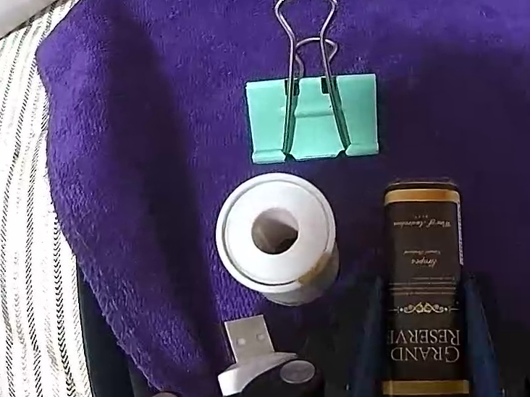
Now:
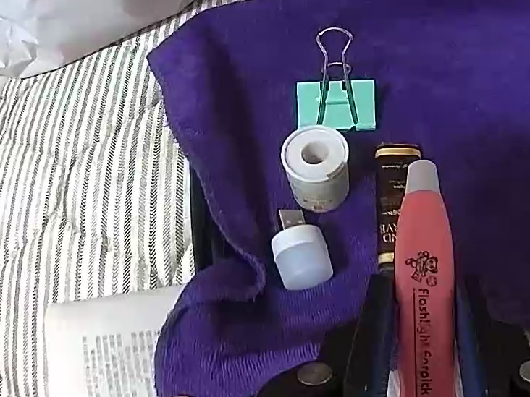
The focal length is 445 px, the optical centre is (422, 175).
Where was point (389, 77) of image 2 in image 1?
[399, 66]
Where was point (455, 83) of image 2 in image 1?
[498, 72]
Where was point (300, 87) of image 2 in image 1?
[253, 90]
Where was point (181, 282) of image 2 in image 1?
out of view
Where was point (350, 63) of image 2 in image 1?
[336, 42]
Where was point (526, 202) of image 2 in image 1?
out of view
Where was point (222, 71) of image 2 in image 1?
[136, 66]
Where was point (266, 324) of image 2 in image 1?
out of view
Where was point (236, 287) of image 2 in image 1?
out of view
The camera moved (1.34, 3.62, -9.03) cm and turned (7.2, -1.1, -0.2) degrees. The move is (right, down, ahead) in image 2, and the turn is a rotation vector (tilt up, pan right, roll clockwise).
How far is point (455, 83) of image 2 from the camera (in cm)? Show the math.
In image 1: (498, 72)
Lens distortion: small
Without the rotation = (498, 72) rotated by (-7.2, 1.1, 0.2) degrees = (505, 130)
Parallax in x = 505 − 455 = 50 px
Pixels from centre = 505 − 422 = 83 px
Depth = (focal length × move right − pixels from centre × move ahead) ÷ parallax = (445 × 1.34 − 83 × (-9.03)) ÷ 50 = (596.3 − (-749.49)) ÷ 50 = 1345.79 ÷ 50 = 26.9 cm
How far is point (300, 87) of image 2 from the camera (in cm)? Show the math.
In image 1: (253, 90)
Lens distortion: too large to triangulate
Depth by eye ≈ 22.3 cm
